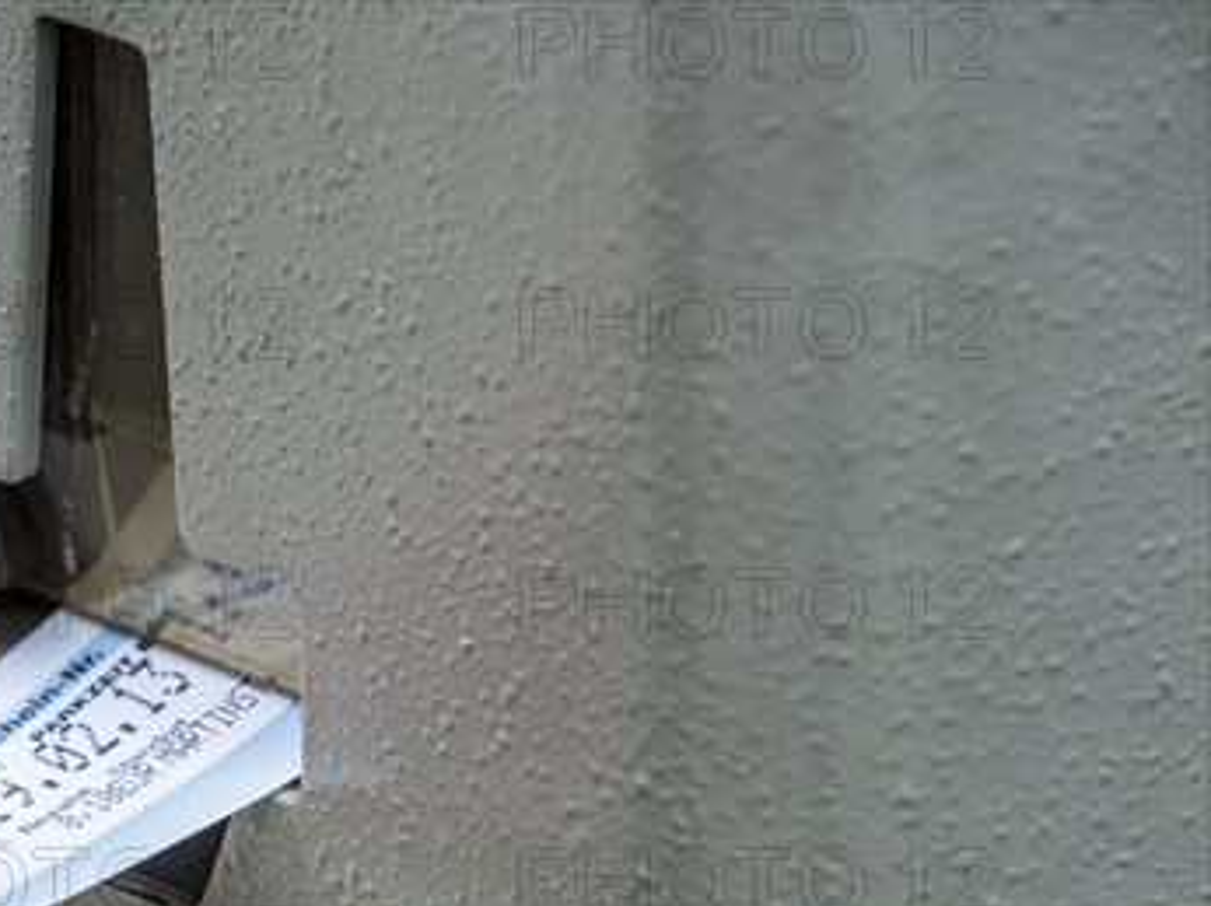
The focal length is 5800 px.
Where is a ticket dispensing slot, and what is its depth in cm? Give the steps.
Position in the image: (92, 442)
Edges: (71, 29), (113, 883)
Span in the image = √((113 - 71)² + (883 - 29)²) = 855 px
True span ≈ 12.5 cm
Distance from the camera = focal length · true span / span in the image = 5800 · 12.5 / 855 = 84.8 cm
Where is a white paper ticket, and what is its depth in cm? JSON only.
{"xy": [92, 760], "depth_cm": 83.5}
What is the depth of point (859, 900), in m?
0.77
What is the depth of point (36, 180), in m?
0.82
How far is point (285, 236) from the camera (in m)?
0.79
